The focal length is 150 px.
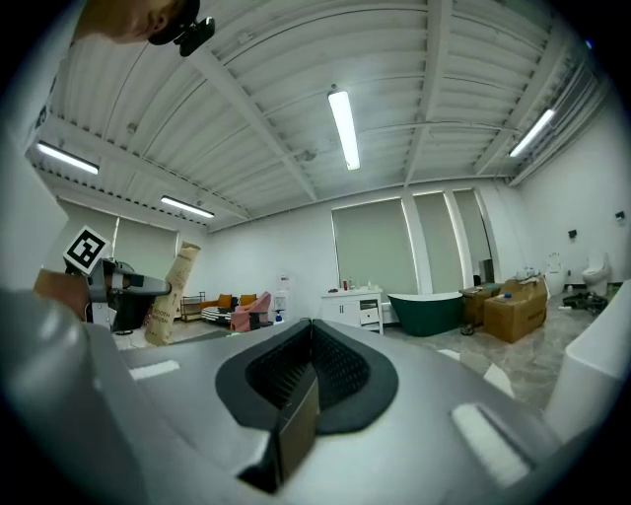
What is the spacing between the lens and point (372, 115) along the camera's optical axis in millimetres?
1370

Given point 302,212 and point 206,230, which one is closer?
point 302,212

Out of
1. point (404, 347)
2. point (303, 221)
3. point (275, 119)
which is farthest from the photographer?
point (303, 221)

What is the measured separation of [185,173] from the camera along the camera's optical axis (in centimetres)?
182.6

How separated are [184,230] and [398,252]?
539.8 centimetres

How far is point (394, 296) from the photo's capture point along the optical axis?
2.08 m

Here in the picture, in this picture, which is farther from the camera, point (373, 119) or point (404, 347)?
point (373, 119)

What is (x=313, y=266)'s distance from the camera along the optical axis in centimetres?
299.7

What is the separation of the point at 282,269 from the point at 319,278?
80.7cm

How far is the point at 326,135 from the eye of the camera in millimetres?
1672

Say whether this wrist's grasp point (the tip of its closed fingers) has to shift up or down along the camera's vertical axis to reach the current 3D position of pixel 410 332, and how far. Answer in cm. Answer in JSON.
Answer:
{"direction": "down", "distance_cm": 116.9}

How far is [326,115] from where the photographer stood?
138.0 centimetres

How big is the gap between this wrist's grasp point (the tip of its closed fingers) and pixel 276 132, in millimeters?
2130

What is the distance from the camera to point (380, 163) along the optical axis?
2.24 meters

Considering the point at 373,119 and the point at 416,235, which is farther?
the point at 416,235

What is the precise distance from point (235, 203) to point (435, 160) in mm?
4207

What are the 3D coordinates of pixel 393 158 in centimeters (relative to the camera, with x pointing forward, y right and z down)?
(210.9, 129.7, -154.8)

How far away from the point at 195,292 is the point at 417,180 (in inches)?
238.34

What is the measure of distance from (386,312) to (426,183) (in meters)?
2.71

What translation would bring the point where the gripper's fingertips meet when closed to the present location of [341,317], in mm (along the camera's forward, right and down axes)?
(2098, 398, 996)

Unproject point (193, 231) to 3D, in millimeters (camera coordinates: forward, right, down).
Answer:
(3668, -3644, -564)

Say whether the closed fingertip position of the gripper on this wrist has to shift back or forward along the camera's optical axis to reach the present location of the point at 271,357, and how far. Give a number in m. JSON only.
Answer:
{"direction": "back", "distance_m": 0.042}

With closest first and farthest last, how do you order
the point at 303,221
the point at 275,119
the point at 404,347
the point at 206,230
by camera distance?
1. the point at 404,347
2. the point at 275,119
3. the point at 303,221
4. the point at 206,230

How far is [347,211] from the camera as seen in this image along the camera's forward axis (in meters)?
3.04

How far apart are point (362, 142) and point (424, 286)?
2599mm

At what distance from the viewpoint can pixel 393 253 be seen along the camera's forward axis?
2639 mm

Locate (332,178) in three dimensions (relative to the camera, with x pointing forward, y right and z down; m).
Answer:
(2.621, 0.301, -1.355)
